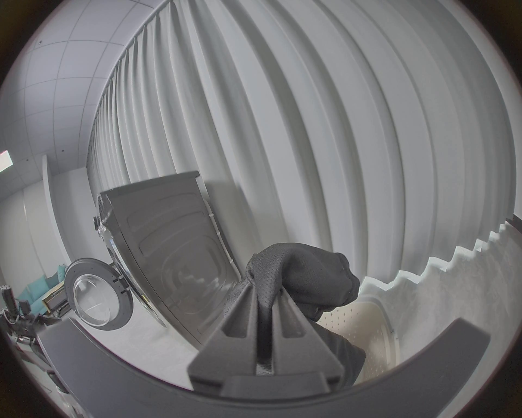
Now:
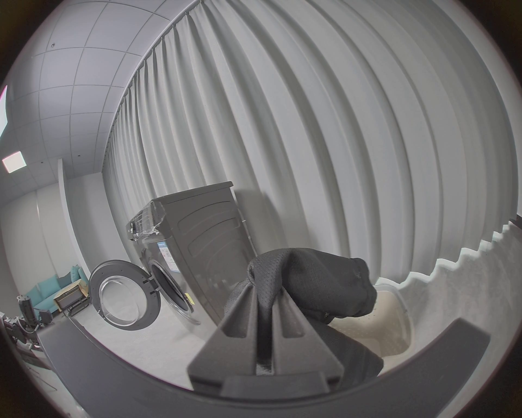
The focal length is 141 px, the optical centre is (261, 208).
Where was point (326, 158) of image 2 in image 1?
[304, 143]
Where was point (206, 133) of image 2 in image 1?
[178, 121]
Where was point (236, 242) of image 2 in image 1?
[201, 238]
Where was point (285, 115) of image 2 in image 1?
[258, 97]
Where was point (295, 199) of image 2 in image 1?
[269, 191]
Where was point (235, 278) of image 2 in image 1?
[199, 279]
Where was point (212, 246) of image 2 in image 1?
[169, 243]
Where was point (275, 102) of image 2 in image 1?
[248, 84]
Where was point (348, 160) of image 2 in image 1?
[329, 145]
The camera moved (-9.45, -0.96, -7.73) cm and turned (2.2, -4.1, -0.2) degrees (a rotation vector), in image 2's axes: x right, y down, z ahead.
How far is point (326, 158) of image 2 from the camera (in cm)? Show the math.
Same point in image 1: (304, 143)
Lens distortion: too large to triangulate
Depth by eye ≈ 63.4 cm
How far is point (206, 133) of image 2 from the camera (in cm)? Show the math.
Same point in image 1: (178, 121)
Lens distortion: too large to triangulate
Depth by eye ≈ 85.8 cm
